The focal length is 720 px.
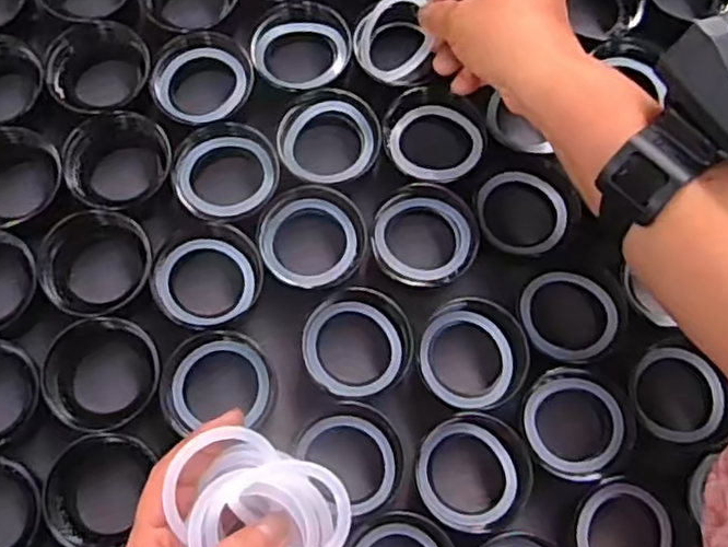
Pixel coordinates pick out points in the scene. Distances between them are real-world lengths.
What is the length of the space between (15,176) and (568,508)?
1.324 feet

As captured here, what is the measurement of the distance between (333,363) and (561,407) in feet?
0.48

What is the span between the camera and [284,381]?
44.2cm

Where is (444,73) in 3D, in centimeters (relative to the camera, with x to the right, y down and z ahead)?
(5.0, -12.5, 47.0)

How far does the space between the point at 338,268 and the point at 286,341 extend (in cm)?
5.6

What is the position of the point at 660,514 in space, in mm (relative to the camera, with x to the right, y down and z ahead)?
(173, 142, 419)

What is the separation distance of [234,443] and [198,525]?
3.9cm

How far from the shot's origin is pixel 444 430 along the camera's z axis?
428mm

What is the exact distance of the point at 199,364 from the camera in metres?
0.44

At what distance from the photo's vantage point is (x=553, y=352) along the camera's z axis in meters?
0.45

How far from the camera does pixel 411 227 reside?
1.605ft

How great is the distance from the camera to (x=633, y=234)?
383 millimetres

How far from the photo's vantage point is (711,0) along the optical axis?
1.768 ft

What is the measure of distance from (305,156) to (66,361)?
0.20 metres

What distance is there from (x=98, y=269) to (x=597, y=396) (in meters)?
0.32

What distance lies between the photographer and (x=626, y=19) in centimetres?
52.7

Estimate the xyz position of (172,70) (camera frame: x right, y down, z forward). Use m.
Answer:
(-0.126, -0.131, 0.475)

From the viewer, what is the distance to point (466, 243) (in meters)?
0.46
